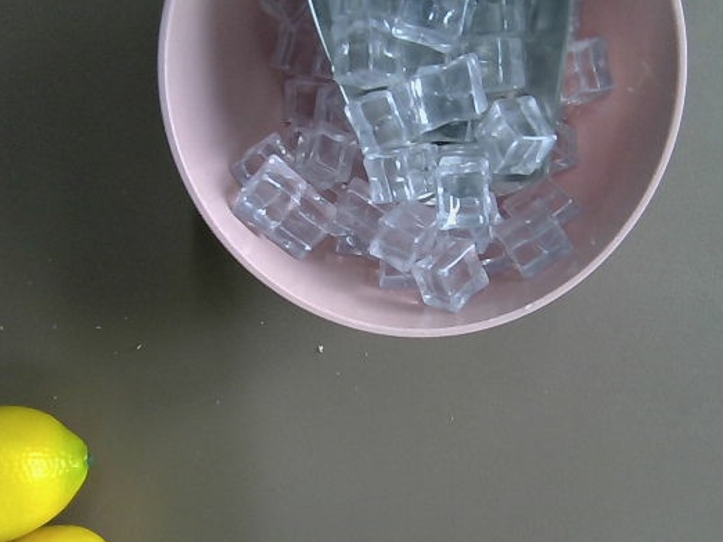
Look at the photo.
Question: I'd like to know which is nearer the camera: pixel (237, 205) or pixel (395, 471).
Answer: Pixel (237, 205)

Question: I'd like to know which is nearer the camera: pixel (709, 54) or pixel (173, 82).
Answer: Pixel (173, 82)

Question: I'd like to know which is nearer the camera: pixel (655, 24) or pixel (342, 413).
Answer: Pixel (655, 24)

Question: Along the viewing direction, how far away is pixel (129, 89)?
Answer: 33.2 cm

